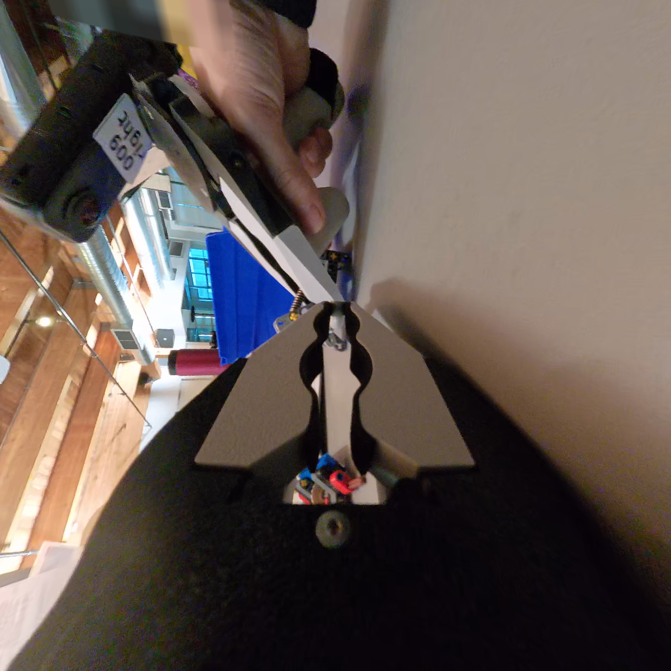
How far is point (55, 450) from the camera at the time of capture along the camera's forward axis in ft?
13.691

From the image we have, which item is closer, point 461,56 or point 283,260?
point 461,56

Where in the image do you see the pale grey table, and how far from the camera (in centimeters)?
[508, 181], 7.7 centimeters

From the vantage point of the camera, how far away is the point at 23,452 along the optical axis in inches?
132.93

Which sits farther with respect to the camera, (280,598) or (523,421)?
(523,421)

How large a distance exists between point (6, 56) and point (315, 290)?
13.292 ft

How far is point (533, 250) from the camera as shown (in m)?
0.070

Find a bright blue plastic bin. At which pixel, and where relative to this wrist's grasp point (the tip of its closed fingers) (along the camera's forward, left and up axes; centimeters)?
(239,297), offset (19.8, 11.9, 3.2)

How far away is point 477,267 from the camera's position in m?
0.086

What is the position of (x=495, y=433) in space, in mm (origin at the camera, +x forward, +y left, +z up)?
(72, -41, -25)

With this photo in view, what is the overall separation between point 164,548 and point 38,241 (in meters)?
5.308

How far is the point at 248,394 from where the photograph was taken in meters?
0.083

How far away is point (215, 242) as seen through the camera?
0.273 m

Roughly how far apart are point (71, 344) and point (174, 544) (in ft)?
18.771

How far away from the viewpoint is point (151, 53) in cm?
14.8

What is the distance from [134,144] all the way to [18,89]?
13.071ft

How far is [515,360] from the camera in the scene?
0.074 meters

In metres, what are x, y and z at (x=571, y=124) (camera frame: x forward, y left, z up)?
(0.062, -0.052, 0.046)

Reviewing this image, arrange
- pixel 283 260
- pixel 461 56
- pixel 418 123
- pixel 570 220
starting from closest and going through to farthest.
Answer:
pixel 570 220, pixel 461 56, pixel 418 123, pixel 283 260
